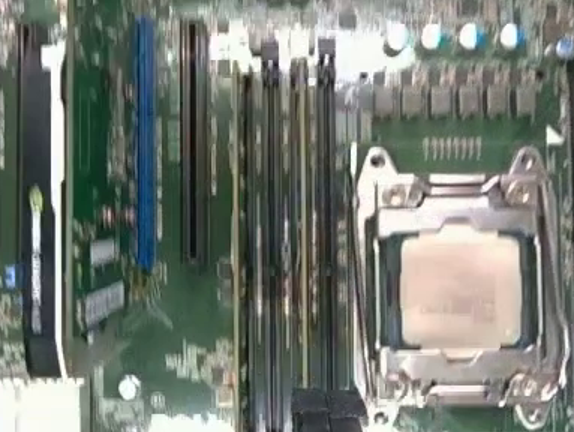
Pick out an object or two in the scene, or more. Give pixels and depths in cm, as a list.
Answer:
- processor (459,290): 21.3 cm
- slot bank (288,272): 22.0 cm
- blue connector (144,141): 21.6 cm

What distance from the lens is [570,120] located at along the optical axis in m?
0.218

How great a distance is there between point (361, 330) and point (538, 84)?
113mm

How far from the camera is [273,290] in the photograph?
0.722 feet

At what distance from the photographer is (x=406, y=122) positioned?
220mm

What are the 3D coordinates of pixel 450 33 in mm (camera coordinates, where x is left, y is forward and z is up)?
(-61, 219, 68)

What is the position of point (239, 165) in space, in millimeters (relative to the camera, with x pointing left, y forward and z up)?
(18, 220, 19)

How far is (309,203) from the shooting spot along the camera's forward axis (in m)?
0.220

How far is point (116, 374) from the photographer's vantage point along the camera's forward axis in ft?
0.735

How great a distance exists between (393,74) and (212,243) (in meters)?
0.093

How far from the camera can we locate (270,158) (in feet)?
0.721

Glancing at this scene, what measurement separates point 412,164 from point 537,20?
0.072 m

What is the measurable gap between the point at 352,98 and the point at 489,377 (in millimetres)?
113

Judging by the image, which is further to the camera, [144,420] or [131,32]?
[144,420]

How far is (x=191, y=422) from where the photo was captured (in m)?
0.223

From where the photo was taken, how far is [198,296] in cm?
22.3
